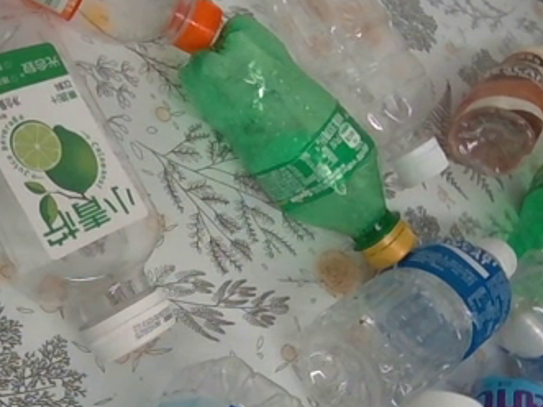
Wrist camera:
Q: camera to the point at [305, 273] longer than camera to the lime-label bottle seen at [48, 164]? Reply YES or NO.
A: YES
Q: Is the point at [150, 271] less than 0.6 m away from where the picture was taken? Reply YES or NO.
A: YES
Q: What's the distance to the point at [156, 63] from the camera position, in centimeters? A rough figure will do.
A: Roughly 37 cm
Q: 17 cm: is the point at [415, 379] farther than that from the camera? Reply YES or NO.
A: YES
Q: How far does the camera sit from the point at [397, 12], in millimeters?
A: Roughly 534 mm
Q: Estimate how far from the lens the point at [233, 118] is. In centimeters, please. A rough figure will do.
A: Roughly 35 cm
